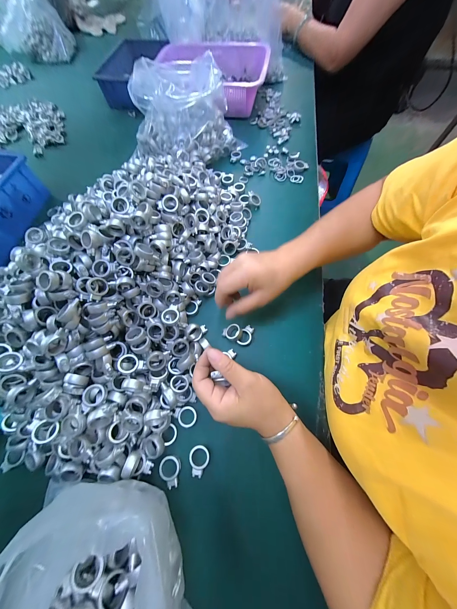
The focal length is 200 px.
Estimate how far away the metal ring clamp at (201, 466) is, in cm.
25.8
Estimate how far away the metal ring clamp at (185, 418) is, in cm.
28.0
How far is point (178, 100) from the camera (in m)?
0.366
